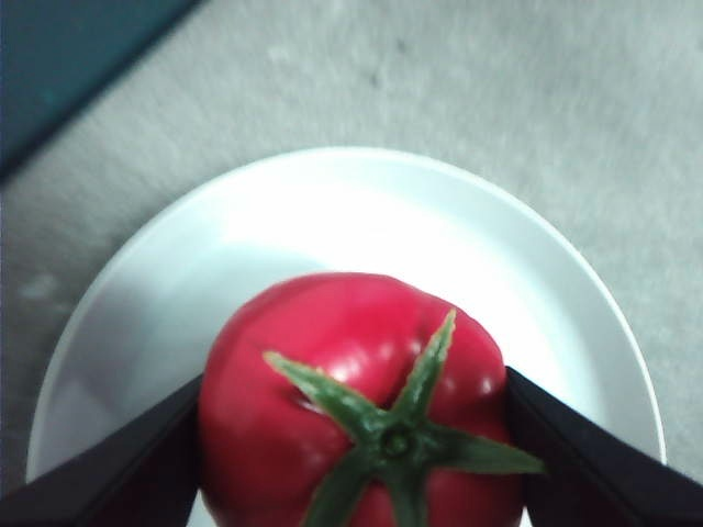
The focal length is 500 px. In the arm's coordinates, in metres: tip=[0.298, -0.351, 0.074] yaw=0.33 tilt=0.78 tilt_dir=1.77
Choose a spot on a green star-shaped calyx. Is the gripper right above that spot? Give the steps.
Green star-shaped calyx: at (397, 433)
Going straight down, the gripper lands at: (363, 383)
Offset right in the image ≈ 0.003 m
Offset up in the image ≈ -0.014 m
Image right, in the arm's axes = (cos(yaw), sin(yaw)) = (cos(0.33), sin(0.33)) = (0.946, 0.324)
Image up, in the arm's axes = (-sin(yaw), cos(yaw)) = (-0.324, 0.946)
Move = offset right × image right + offset up × image up = 0.003 × (0.946, 0.324) + (-0.014) × (-0.324, 0.946) = (0.007, -0.012) m
Target = tip + move = (0.298, -0.351) + (0.007, -0.012) = (0.305, -0.363) m
Length of the move = √(0.007² + (-0.012)²) = 0.014 m
Lined up (within 0.02 m)? 0.014 < 0.02, so yes
